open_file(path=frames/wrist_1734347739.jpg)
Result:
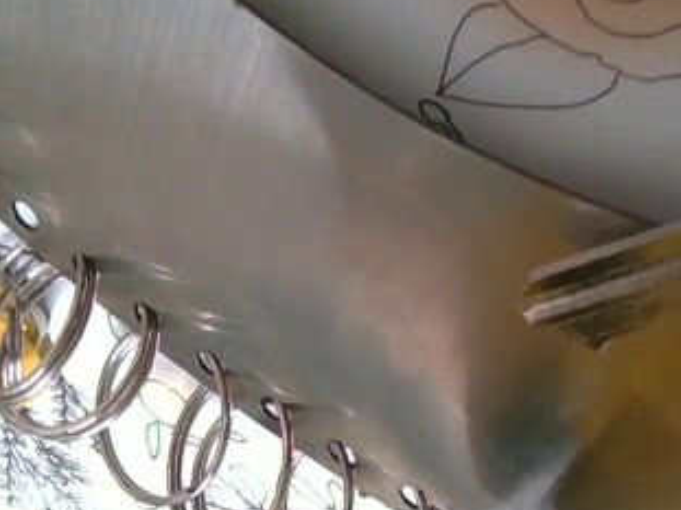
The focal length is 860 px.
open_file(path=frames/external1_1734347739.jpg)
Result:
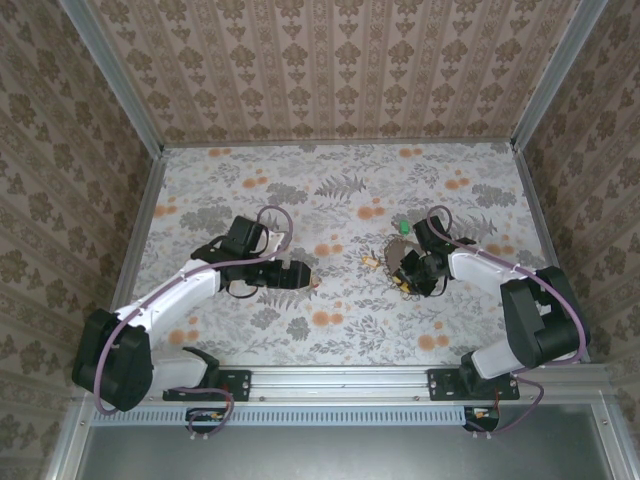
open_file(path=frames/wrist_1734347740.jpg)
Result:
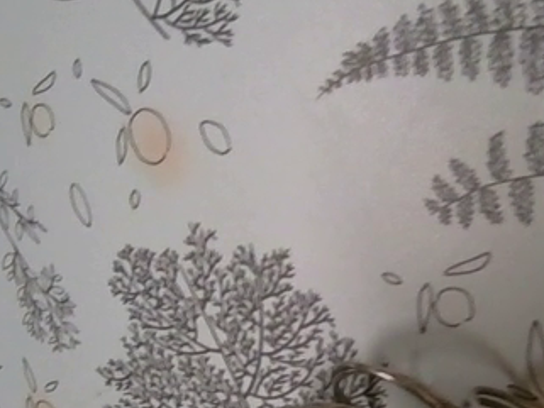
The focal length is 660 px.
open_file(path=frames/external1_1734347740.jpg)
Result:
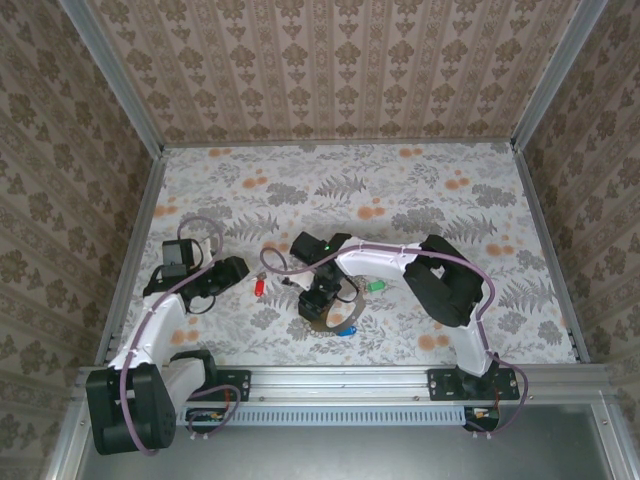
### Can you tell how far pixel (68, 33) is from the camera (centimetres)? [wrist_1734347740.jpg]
12.1 cm

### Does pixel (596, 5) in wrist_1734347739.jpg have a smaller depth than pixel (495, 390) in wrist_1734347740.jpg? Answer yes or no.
yes

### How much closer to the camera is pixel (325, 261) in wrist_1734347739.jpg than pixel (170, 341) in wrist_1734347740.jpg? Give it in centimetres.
3.6 cm

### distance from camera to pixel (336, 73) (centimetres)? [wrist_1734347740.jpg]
9.3 cm

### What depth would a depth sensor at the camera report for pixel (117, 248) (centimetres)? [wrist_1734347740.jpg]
12.5 cm

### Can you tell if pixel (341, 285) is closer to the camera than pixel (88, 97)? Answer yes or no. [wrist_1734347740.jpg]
yes

